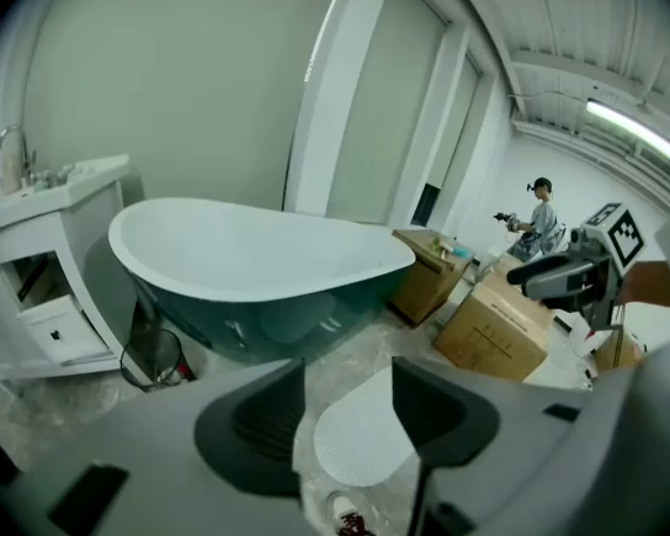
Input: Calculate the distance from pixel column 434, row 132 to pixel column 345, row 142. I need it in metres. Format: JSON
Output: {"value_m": 0.789}
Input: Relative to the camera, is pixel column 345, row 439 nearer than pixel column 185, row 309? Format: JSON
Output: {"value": false}
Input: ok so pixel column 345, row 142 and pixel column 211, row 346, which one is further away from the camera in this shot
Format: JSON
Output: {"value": "pixel column 345, row 142"}
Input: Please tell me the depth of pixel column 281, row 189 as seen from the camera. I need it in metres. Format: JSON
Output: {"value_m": 1.095}
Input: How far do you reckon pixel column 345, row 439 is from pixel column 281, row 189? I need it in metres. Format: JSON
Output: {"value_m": 1.321}
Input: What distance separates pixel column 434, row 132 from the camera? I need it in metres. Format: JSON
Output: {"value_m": 1.195}
